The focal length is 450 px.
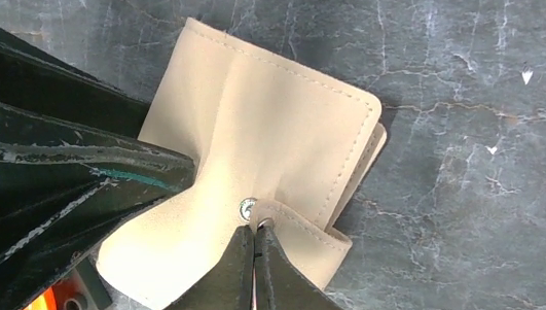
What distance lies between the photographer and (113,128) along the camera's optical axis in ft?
0.509

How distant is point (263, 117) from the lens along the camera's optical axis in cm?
15.1

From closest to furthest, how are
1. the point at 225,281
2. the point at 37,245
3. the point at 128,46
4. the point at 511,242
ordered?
the point at 225,281 < the point at 37,245 < the point at 511,242 < the point at 128,46

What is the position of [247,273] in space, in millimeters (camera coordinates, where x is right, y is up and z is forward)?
(-6, -27, 99)

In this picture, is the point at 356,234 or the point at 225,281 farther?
the point at 356,234

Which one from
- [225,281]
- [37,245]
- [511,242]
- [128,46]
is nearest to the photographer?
[225,281]

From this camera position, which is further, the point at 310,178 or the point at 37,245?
the point at 310,178

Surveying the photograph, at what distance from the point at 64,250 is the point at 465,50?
0.455 ft

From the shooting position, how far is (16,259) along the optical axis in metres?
0.120

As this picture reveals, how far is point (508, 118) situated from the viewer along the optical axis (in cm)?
14.2

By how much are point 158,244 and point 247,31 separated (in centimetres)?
8.5

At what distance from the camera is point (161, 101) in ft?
0.523

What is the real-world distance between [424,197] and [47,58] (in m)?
0.127

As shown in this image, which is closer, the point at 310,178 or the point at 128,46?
the point at 310,178

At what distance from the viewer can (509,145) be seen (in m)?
0.143

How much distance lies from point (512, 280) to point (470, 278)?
0.51 inches

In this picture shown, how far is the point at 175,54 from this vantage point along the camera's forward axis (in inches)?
6.19

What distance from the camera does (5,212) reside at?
11.1cm

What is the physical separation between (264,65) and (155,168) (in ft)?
0.162

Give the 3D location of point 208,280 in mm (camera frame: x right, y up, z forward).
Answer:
(-14, -27, 95)

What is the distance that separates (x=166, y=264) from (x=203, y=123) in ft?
0.184

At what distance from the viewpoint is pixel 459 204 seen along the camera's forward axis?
15.0cm

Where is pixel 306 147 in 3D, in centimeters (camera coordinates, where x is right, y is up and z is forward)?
(1.1, 0.2, 14.9)
